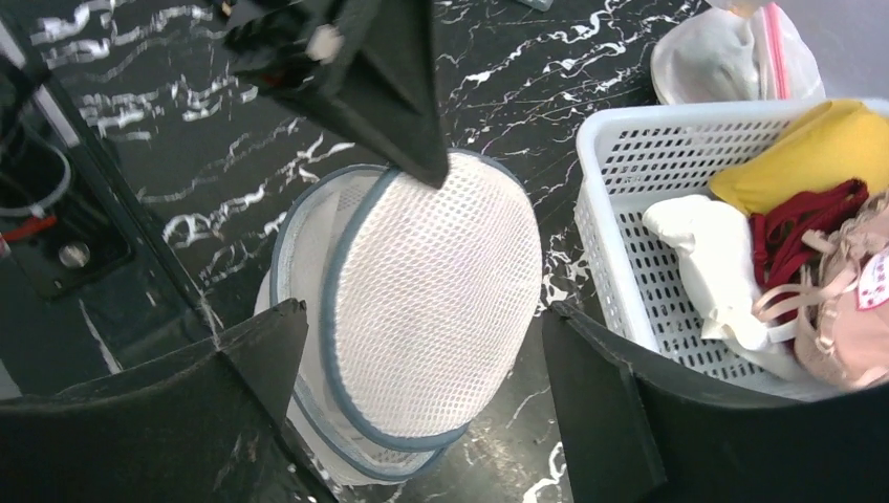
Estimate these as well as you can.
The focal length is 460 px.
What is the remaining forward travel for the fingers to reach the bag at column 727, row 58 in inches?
12.8 in
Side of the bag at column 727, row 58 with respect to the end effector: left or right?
right
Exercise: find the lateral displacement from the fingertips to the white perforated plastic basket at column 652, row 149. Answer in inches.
right: 7.6 in
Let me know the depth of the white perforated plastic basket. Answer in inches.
15.5 in
